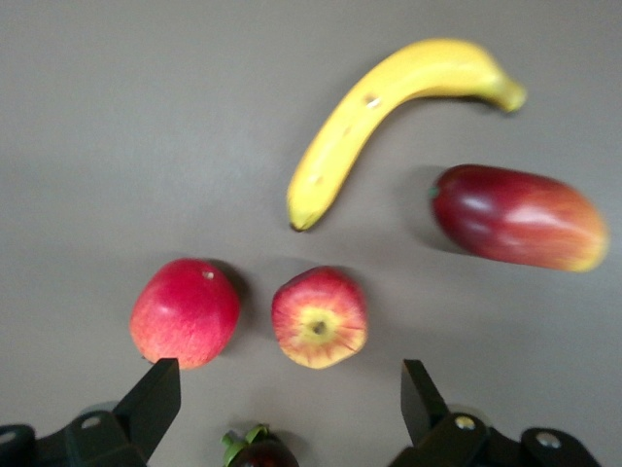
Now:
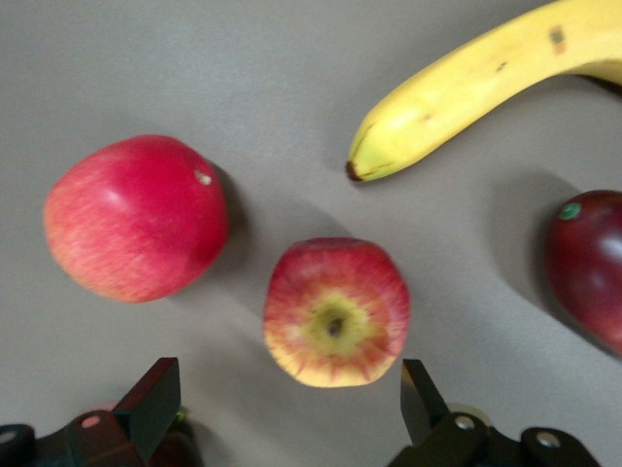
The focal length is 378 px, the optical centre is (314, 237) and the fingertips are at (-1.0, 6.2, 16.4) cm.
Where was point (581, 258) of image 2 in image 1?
[454, 217]
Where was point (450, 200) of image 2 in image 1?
[369, 211]
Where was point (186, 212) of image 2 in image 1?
[206, 300]
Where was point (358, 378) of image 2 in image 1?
[344, 351]
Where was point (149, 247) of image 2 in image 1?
[195, 329]
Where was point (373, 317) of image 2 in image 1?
[337, 311]
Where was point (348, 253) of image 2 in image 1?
[304, 282]
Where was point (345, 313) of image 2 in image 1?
[319, 317]
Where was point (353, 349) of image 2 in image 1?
[333, 335]
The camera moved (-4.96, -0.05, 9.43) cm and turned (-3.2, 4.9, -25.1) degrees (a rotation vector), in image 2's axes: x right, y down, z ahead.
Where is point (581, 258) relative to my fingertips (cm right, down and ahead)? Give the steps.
Match in image 1: (454, 217)
Lens distortion: small
Without the rotation = (454, 217) rotated by (3.2, -4.9, 25.1) degrees = (419, 250)
Disparity in x = 419 - 581 = -162 px
Pixels from centre = 419 - 314 = 105 px
Depth = (focal length · move right - pixels from centre · move ahead) / disparity = (378 · (-4.96) - 105 · 9.43) / (-162) = (-1874.88 - 990.15) / (-162) = -2865.03 / (-162) = 17.7 cm
Right of the camera ≈ 12.7 cm
Down from the camera ≈ 1.0 cm
Offset = (right, down, depth) - fingertips = (12.7, 1.0, 17.7) - (-1.0, 6.2, 16.4) = (13.7, -5.2, 1.3) cm
Between the fingers? no
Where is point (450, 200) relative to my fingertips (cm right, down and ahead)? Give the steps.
Match in image 1: (369, 211)
Lens distortion: small
Without the rotation = (369, 211) rotated by (3.2, -4.9, 25.1) degrees = (348, 209)
Disparity in x = 348 - 450 = -102 px
Pixels from centre = 348 - 314 = 34 px
Depth = (focal length · move right - pixels from centre · move ahead) / disparity = (378 · (-4.96) - 34 · 9.43) / (-102) = (-1874.88 - 320.62) / (-102) = -2195.5 / (-102) = 21.5 cm
Right of the camera = (x - centre x) · depth / focal length = (450 - 314) · 21.5 / 378 = 7.7 cm
Down from the camera = (y - centre y) · depth / focal length = (200 - 237) · 21.5 / 378 = -2.1 cm
Offset = (right, down, depth) - fingertips = (7.7, -2.1, 21.5) - (-1.0, 6.2, 16.4) = (8.7, -8.3, 5.1) cm
Between the fingers? no
